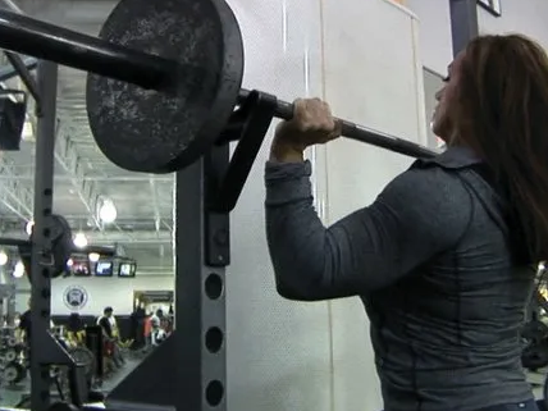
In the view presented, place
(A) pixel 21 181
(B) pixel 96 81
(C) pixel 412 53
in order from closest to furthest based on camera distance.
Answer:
(B) pixel 96 81, (C) pixel 412 53, (A) pixel 21 181

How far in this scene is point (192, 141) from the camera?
0.80 meters

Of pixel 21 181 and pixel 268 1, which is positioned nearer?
pixel 268 1

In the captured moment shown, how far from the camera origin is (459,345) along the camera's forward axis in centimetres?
87

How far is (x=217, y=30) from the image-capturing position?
807 millimetres

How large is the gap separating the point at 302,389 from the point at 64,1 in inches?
180

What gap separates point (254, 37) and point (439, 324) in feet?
5.25

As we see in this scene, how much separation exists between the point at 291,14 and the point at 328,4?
145 millimetres

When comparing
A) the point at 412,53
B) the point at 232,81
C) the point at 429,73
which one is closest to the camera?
the point at 232,81

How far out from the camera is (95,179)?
12.6 m

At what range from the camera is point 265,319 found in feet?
7.13

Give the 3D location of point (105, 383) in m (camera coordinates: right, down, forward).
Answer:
(-1.79, 1.90, 7.80)

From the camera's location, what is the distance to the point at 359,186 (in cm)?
235

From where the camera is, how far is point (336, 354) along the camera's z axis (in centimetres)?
220

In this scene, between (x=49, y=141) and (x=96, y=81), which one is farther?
(x=49, y=141)

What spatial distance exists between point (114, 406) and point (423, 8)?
256 centimetres

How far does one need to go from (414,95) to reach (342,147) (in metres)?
0.51

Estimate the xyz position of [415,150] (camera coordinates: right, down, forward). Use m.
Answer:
(0.28, -0.11, 1.42)

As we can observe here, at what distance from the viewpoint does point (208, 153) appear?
96 cm

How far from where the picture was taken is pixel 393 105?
256cm

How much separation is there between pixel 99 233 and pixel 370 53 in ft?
50.6

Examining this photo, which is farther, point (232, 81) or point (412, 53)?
point (412, 53)

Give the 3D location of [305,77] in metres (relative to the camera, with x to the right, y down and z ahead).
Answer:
(0.10, -0.40, 2.25)
